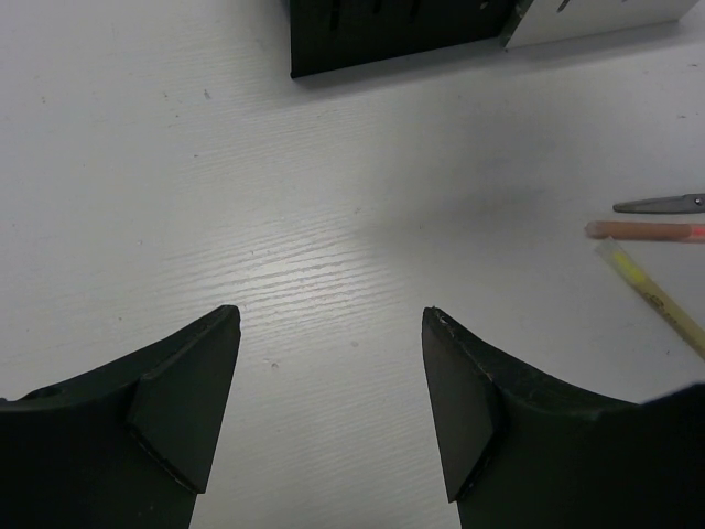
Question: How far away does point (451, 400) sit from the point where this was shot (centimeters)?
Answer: About 10.8 centimeters.

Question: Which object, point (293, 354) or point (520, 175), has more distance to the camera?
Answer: Point (520, 175).

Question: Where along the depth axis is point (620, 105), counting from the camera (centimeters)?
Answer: About 36.6 centimeters.

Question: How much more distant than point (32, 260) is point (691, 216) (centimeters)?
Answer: About 6.0 centimeters.

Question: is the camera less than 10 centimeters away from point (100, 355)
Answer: No.

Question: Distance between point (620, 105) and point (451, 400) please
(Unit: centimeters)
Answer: About 37.5 centimeters.

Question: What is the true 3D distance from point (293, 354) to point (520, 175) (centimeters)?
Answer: About 22.1 centimeters.

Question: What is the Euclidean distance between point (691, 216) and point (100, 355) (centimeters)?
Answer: About 44.9 centimeters.

